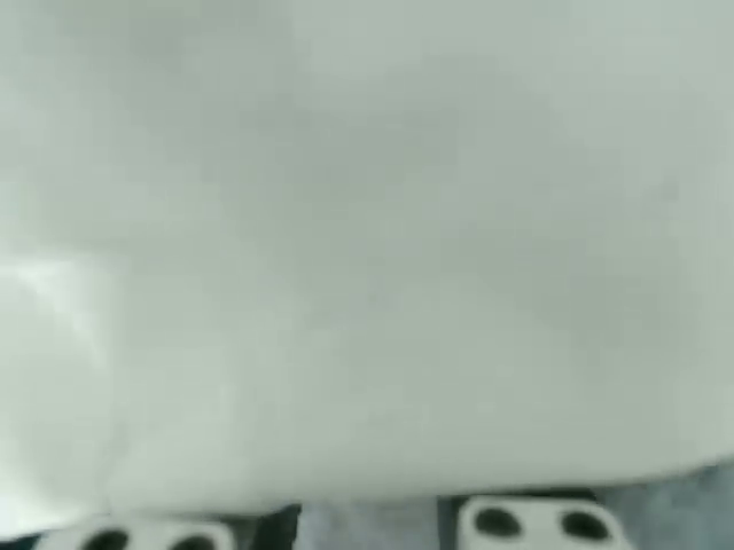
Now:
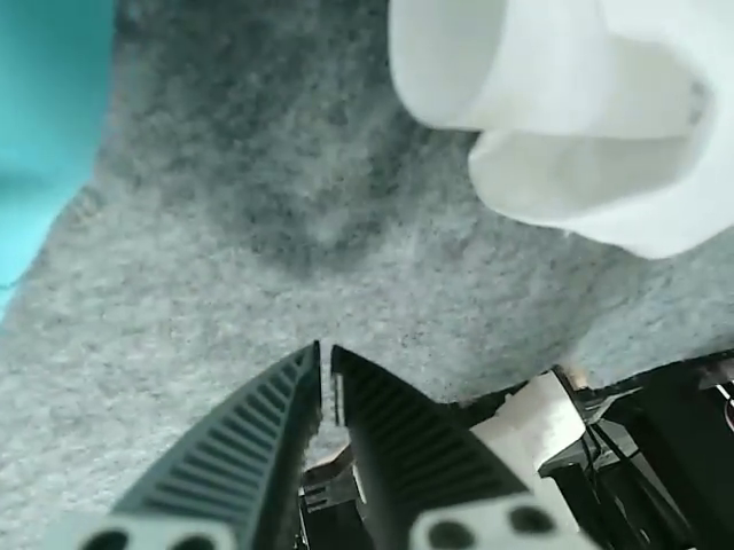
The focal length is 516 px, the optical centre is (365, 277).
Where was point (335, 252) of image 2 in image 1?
out of view
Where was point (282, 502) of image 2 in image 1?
on the gripper
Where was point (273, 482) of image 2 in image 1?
on the gripper
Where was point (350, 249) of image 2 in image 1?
out of view
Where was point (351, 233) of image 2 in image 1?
out of view
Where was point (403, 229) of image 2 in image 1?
out of view
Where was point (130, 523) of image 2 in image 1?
on the gripper
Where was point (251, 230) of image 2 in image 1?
out of view
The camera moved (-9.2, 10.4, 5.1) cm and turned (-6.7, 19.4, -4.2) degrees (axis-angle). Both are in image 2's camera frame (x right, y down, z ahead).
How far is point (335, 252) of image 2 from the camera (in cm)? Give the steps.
Match in image 1: out of view, so can't triangulate
Depth by eye ≈ 13.0 cm
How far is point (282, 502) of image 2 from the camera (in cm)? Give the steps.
Match in image 1: it moves with the camera, so can't triangulate
Depth by eye ≈ 8.9 cm
